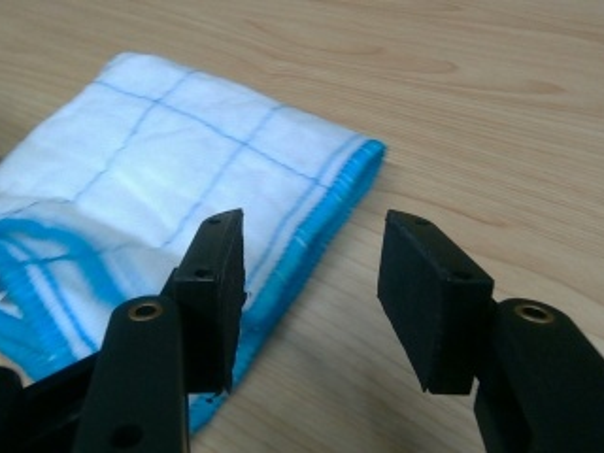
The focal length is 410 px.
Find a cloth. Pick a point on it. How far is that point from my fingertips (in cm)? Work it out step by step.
Where the fingertips would meet: at (305, 250), depth: about 11.2 cm
Cloth: at (168, 148), depth: about 16.3 cm
Ahead = object depth - fingertip depth = 16.3 - 11.2 = 5.1 cm
Right of the fingertips: about -5.0 cm
Down from the fingertips: about -3.7 cm
Straight-line distance = sqrt(ahead^2 + right^2 + down^2) = sqrt(5.1^2 + (-5.0)^2 + (-3.7)^2) = 8.0 cm
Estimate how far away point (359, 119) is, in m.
0.199
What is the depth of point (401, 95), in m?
0.208
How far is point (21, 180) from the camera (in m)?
0.166
